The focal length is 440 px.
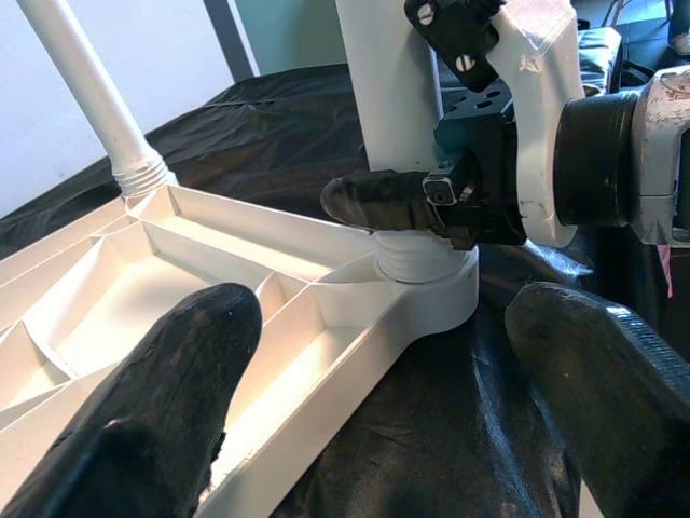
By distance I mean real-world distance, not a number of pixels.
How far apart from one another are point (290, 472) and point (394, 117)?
0.489 feet

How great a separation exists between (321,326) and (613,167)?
0.15m

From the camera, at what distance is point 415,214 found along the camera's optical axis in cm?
18.0

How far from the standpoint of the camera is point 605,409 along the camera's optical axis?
0.07 m

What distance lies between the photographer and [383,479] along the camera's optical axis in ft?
0.55

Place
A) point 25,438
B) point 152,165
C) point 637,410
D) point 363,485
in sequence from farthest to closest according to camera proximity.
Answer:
point 152,165
point 25,438
point 363,485
point 637,410

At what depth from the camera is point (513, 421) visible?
175 mm

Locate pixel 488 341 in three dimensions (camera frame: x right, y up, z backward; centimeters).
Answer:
(6.6, -4.0, -21.0)

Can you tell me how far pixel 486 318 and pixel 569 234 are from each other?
0.07 metres

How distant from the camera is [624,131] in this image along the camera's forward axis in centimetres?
13.3

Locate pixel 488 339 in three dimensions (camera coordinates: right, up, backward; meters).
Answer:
(0.066, -0.039, -0.211)

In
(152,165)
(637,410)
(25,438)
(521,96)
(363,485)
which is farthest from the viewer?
(152,165)

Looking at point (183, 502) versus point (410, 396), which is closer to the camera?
point (183, 502)

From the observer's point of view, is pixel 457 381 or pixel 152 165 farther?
pixel 152 165

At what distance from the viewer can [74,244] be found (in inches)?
14.23

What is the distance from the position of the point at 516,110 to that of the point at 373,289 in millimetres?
113

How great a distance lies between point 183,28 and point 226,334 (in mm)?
963

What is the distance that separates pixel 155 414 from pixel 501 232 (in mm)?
144

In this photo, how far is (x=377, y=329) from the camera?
20.2cm

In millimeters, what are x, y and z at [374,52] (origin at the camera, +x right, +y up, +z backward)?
(9, 78, -166)

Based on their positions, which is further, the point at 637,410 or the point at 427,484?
the point at 427,484

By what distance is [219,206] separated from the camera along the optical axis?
35.1cm

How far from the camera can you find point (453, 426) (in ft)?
0.58
